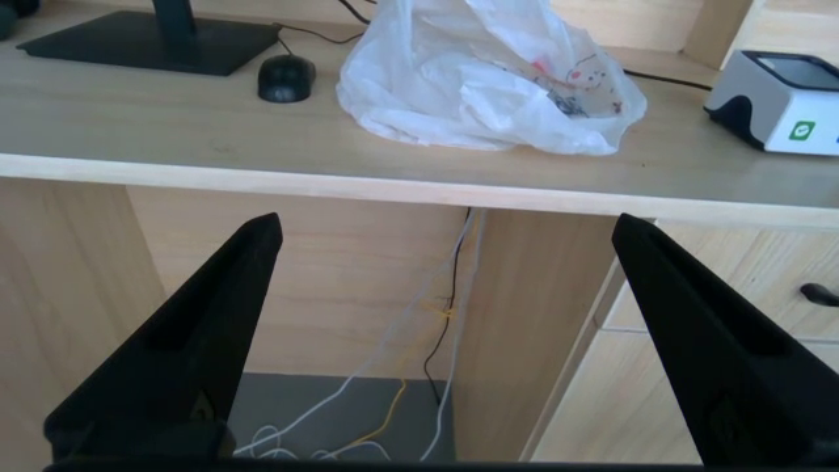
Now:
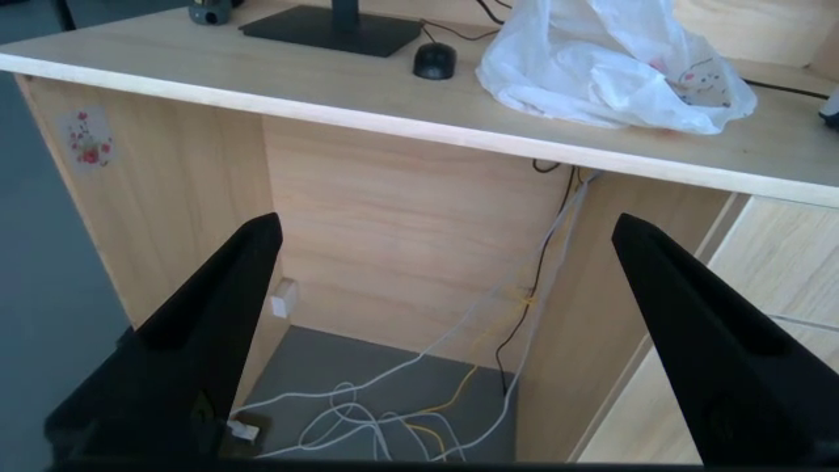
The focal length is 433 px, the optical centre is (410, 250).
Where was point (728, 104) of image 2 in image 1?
[618, 107]
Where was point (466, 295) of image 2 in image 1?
[384, 312]
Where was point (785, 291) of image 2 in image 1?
hidden
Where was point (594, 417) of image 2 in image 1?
[524, 446]
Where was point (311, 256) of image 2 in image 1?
hidden
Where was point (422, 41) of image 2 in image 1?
[274, 52]
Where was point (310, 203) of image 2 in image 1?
[190, 238]
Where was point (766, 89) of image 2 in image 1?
[650, 81]
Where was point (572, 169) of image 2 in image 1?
hidden
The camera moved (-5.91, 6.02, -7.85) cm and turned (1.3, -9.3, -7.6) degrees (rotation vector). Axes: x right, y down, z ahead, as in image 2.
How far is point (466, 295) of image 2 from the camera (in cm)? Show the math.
Same point in image 1: (384, 312)
Lens distortion: small
Without the rotation = (384, 312) rotated by (-1.3, 9.3, 7.6) degrees = (446, 323)
Disparity in y = 323 - 295 = 28 px
Pixels from centre = 323 - 250 = 73 px
Depth = (focal length * move down - pixels from centre * move ahead) / disparity = (433 * 6.02 - 73 * (-7.85)) / 28 = (2606.66 - (-573.05)) / 28 = 3179.71 / 28 = 113.6 cm
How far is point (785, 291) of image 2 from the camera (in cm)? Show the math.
Same point in image 1: hidden, so can't triangulate
Depth by eye ≈ 43.0 cm
